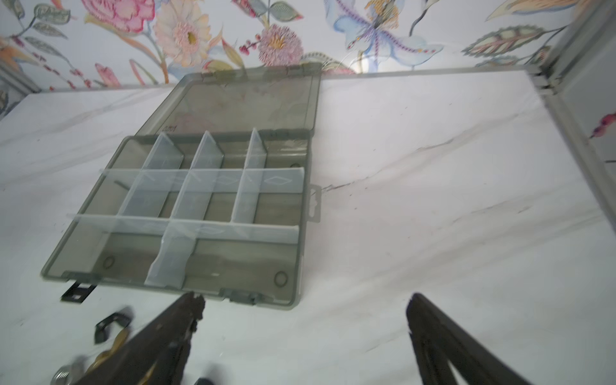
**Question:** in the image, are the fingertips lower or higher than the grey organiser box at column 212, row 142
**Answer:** In the image, the fingertips appear lower than the grey organiser box at column 212, row 142.

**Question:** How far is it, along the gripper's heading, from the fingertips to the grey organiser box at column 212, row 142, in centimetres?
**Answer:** About 24.5 centimetres, forward only.

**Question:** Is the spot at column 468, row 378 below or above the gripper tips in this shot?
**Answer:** The spot at column 468, row 378 appears below the gripper tips in the shot.

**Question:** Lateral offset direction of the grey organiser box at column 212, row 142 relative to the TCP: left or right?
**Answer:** Left, I think.

